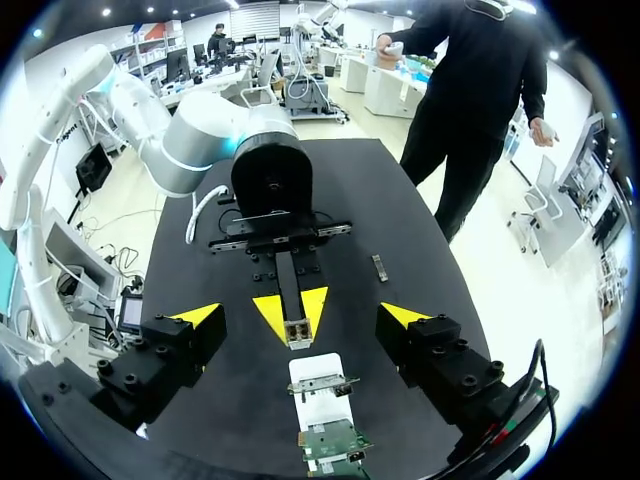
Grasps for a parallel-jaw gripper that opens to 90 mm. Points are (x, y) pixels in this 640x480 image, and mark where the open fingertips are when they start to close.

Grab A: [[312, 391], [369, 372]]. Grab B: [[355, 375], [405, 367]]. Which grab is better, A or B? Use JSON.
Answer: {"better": "A", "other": "finger_hits_object"}

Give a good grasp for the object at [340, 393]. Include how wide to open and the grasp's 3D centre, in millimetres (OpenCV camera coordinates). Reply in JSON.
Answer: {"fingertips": [[337, 369], [346, 399]], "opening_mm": 35, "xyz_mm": [34, 151, 168]}

